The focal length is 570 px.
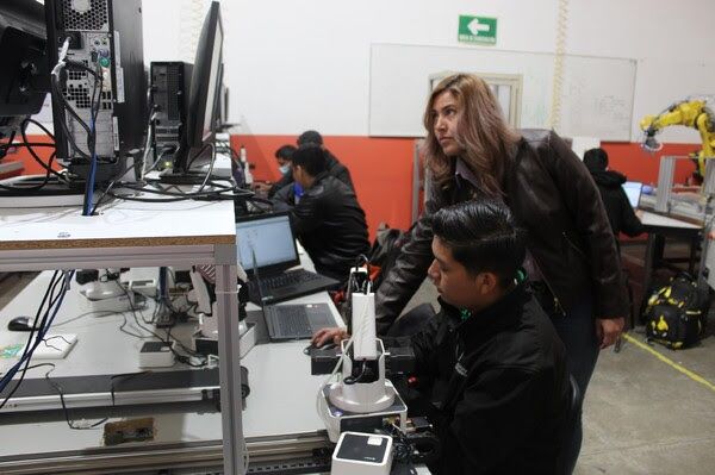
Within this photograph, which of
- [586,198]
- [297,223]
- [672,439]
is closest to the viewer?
[586,198]

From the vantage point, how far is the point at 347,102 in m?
5.47

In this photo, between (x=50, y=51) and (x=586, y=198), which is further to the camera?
(x=586, y=198)

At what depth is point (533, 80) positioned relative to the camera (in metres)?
5.75

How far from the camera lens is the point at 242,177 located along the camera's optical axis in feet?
10.5

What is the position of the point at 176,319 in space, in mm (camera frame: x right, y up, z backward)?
(-604, -275, -1895)

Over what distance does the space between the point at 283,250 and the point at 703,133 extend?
320 centimetres

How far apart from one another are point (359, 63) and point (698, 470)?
4.29 meters

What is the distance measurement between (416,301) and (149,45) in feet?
10.6

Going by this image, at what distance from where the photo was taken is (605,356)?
3.44m

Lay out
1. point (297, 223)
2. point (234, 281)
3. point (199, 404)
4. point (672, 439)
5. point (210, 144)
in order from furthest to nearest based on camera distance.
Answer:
point (297, 223) → point (672, 439) → point (210, 144) → point (199, 404) → point (234, 281)

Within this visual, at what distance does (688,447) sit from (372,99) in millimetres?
3992

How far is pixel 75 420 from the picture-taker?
1309 mm

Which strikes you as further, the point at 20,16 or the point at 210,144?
the point at 210,144

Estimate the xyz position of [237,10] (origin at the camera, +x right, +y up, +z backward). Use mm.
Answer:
(-1082, 2056, -5117)

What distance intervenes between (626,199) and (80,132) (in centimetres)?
362

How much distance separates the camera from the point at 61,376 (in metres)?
1.45

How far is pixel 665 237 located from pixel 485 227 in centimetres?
335

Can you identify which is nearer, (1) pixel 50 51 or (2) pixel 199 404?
(1) pixel 50 51

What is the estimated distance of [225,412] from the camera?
0.97 m

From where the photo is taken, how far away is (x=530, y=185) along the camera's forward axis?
1692 millimetres

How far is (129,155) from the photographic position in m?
1.44

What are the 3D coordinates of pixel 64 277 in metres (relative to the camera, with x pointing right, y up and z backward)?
(-0.82, -0.11, -1.59)
